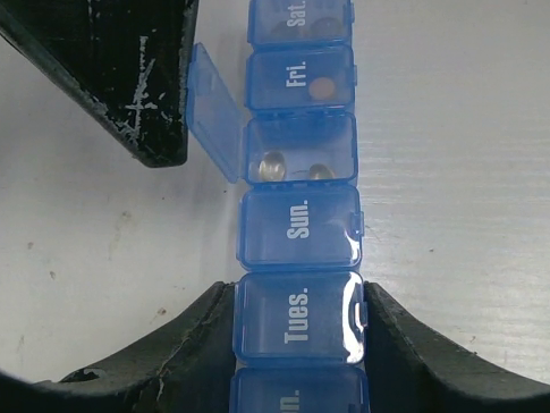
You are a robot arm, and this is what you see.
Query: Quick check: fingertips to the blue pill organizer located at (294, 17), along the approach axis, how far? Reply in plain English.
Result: 8.9 cm.
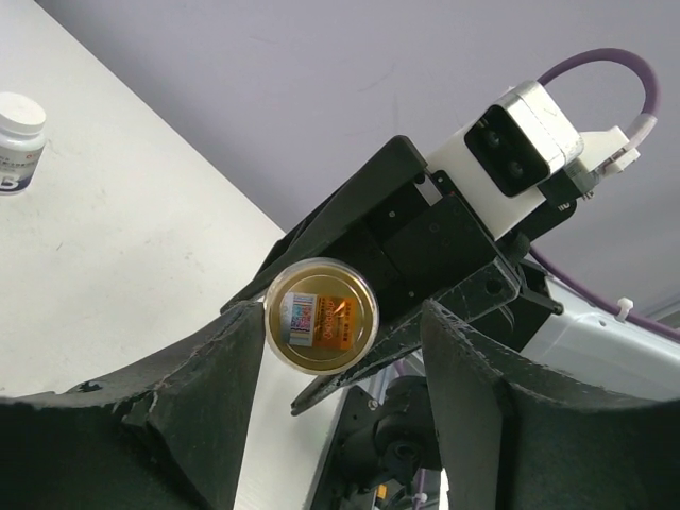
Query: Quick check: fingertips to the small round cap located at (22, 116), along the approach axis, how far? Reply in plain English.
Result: 23.3 cm.
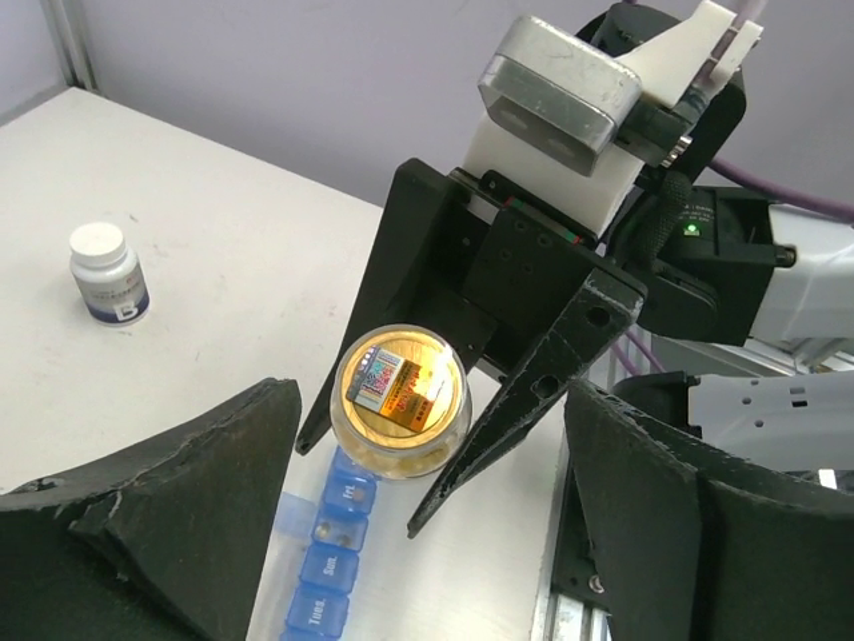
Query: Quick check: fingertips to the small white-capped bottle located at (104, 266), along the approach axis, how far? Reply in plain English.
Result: 22.0 cm.
